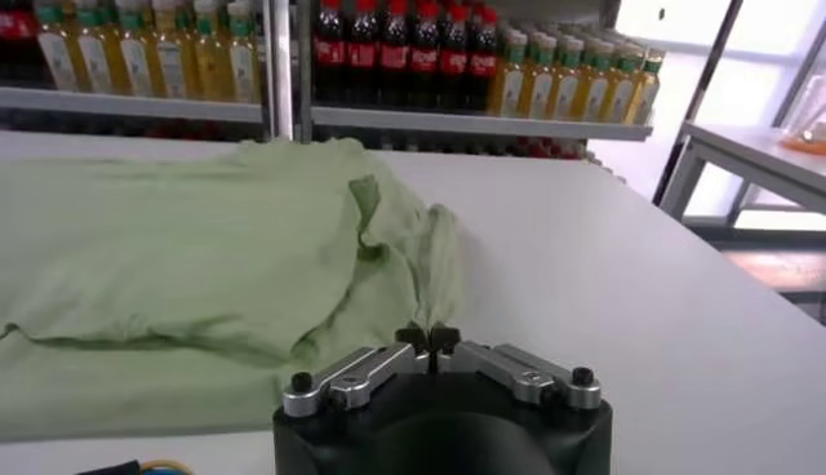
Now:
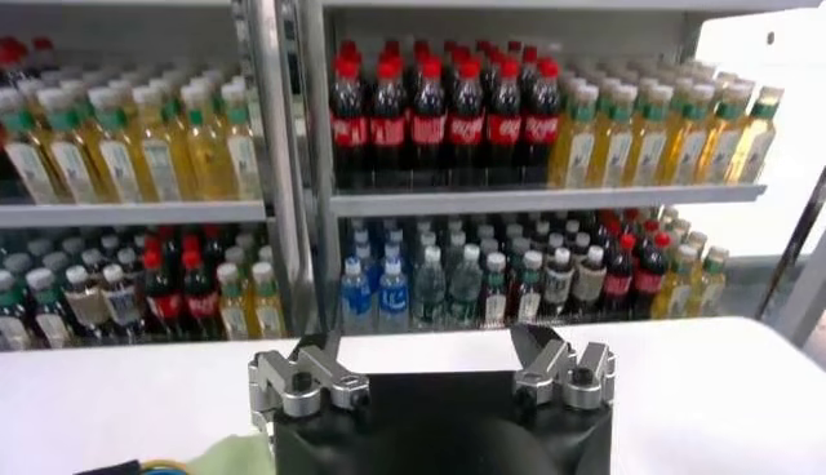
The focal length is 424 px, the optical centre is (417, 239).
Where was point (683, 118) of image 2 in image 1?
[592, 66]
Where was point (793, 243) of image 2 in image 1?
[665, 172]
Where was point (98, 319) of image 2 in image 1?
hidden
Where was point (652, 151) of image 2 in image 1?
[567, 92]
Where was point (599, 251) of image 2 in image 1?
hidden
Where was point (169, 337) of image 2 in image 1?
hidden
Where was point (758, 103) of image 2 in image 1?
[647, 61]
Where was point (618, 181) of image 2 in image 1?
[541, 114]
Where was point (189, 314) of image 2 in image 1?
hidden
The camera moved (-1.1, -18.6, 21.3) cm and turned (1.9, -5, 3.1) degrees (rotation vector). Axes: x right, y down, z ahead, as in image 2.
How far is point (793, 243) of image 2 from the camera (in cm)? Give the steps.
Same point in image 1: (665, 172)
Lens distortion: small
With the camera's turn undone = (665, 172) rotated by (-1.9, 5, -3.1) degrees = (712, 168)
Parallax in x = 712 − 793 = -81 px
Pixels from centre = 712 − 417 = 295 px
Depth = (focal length × move right − pixels from centre × move ahead) ÷ parallax = (424 × (-1.1) − 295 × 21.3) ÷ (-81) = (-466.4 − 6283.5) ÷ (-81) = -6749.9 ÷ (-81) = 83.3 cm
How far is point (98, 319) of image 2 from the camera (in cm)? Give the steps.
Same point in image 1: hidden, so can't triangulate
Depth ≈ 86.0 cm
